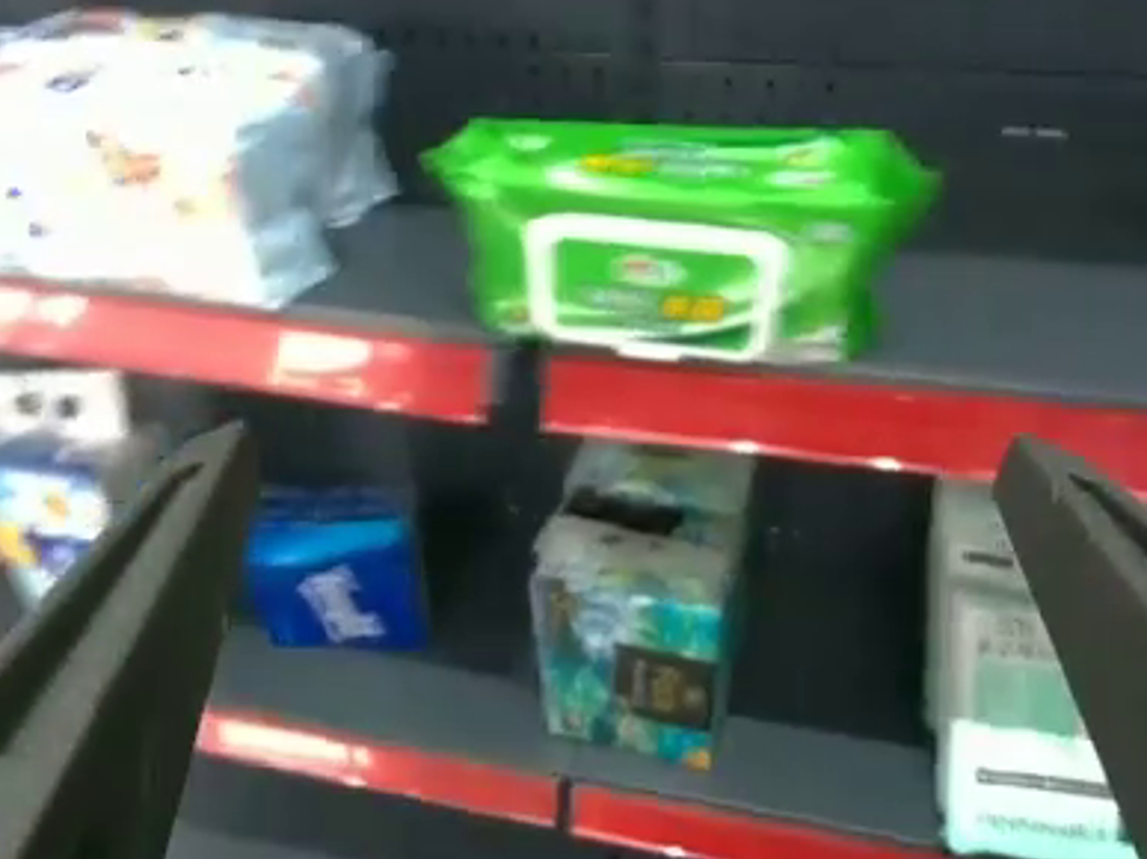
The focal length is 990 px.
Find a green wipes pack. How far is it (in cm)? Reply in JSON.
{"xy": [674, 232], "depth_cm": 43.2}
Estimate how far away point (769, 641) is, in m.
0.86
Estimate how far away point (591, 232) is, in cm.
44.0
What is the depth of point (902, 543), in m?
0.90
